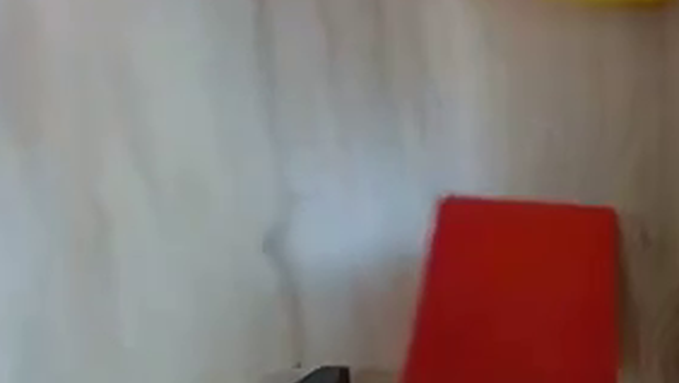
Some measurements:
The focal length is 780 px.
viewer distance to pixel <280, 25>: 13.9 cm
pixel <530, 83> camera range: 12.9 cm
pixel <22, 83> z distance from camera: 15.1 cm
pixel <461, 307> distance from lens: 11.2 cm
